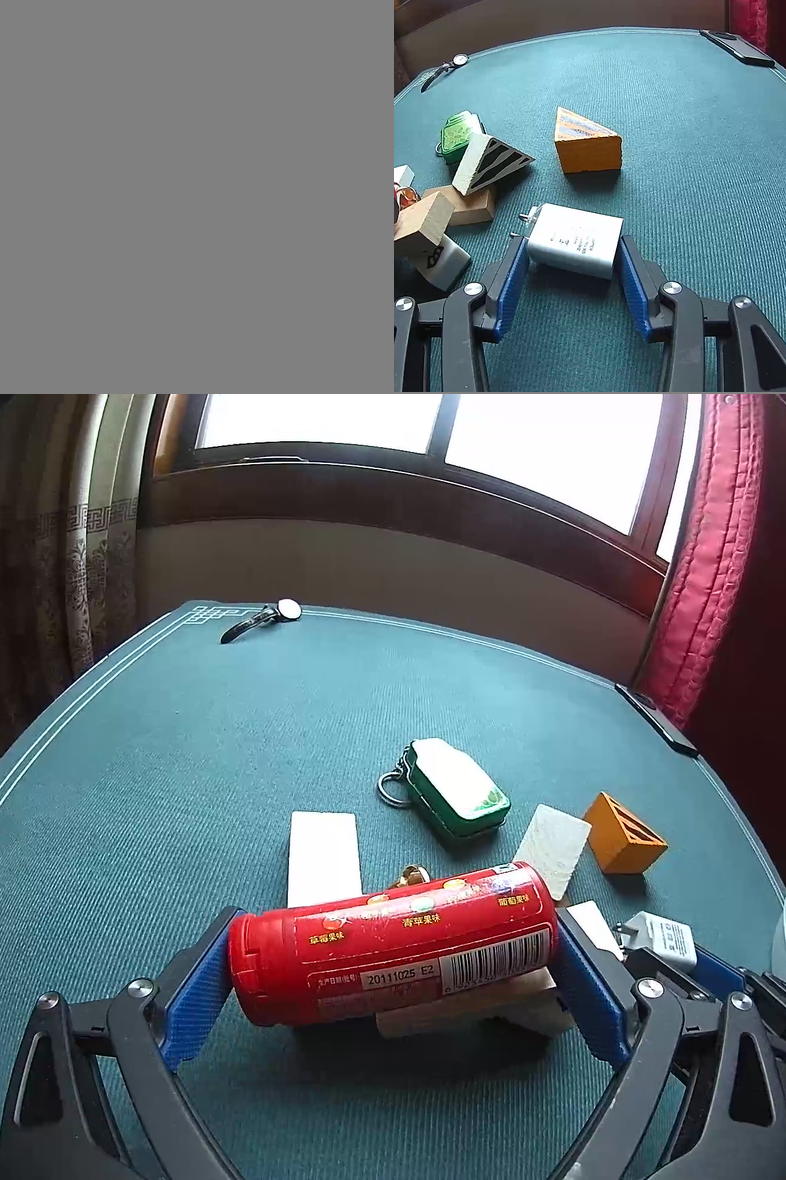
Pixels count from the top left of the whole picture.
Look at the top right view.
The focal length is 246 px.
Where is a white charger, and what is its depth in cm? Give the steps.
Location: (575, 246)
Edge pixels: (528, 232), (616, 249)
Size in the image = sqrt((616 - 528)^2 + (249 - 232)^2) = 90 px
Real size ≈ 4.3 cm
Depth = focal length * real size / size in the image = 246 * 4.3 / 90 = 11.8 cm
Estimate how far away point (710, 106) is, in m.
0.206
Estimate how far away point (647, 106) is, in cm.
21.5
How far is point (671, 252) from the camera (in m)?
0.123
